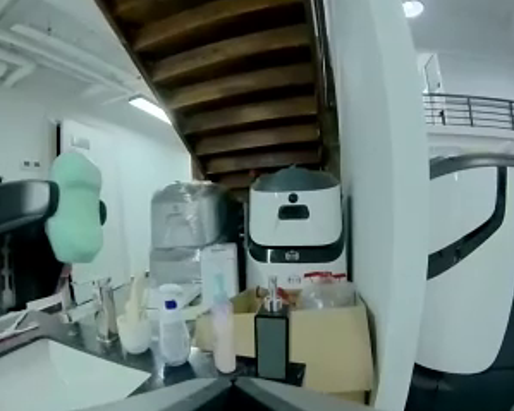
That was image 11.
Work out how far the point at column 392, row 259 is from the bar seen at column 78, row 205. Roughly 680 mm in a straight line.
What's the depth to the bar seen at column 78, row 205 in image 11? Roughly 165 mm from the viewpoint.
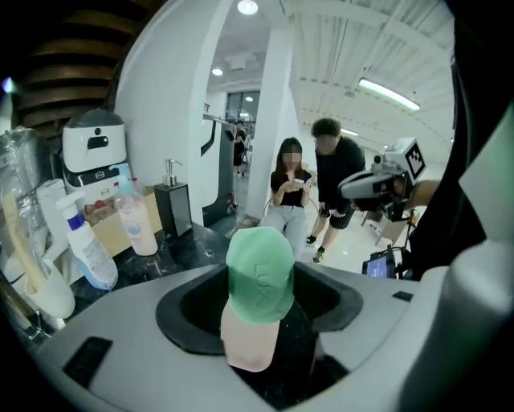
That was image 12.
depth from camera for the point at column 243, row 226 1367 mm.
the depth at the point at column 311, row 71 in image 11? I'd estimate 1791 mm.
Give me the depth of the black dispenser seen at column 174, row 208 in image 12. 244 mm.
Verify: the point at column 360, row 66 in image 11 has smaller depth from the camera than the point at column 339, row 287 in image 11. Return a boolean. True
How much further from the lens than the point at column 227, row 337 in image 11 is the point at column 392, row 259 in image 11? By about 191 mm.
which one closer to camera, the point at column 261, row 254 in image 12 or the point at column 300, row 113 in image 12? The point at column 261, row 254 in image 12 is in front.
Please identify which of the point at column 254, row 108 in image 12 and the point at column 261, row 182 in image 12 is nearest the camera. The nearer one is the point at column 261, row 182 in image 12.
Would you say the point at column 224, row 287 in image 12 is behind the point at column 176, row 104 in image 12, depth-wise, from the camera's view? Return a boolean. False
